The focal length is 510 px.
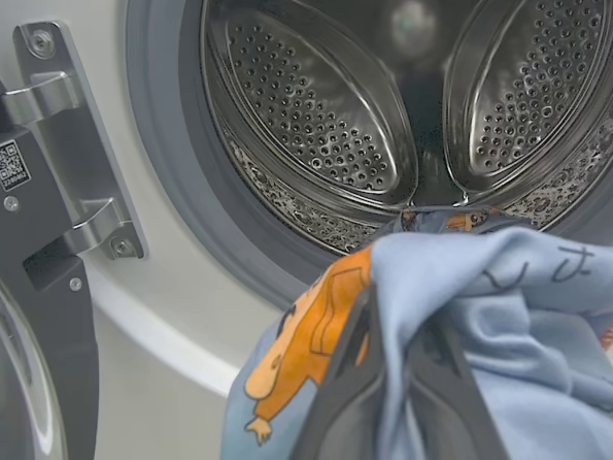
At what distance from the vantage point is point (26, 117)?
0.274m

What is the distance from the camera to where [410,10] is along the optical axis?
21.29 inches

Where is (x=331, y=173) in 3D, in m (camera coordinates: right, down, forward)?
(0.034, -0.075, 0.674)

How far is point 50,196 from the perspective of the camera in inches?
11.21

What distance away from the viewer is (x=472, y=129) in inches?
23.95

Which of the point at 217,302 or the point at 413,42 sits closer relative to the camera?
the point at 217,302

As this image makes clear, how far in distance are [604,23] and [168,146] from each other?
50.3 cm

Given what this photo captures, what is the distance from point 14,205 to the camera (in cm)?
26.6

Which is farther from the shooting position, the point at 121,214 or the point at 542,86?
the point at 542,86

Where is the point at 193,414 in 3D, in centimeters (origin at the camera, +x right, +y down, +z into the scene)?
(-7.9, 13.0, 37.1)

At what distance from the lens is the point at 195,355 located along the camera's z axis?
365 millimetres

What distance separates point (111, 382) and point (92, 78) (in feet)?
0.659

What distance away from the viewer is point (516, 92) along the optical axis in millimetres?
584

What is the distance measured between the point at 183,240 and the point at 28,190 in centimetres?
9.1

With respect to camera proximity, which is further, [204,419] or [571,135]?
[571,135]

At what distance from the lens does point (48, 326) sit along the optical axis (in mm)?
281

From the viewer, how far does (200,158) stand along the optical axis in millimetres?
315

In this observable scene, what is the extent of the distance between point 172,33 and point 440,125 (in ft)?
1.346

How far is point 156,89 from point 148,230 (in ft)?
0.299

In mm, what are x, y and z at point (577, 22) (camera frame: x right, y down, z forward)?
(306, -238, 533)

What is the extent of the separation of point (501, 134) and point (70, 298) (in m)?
0.510
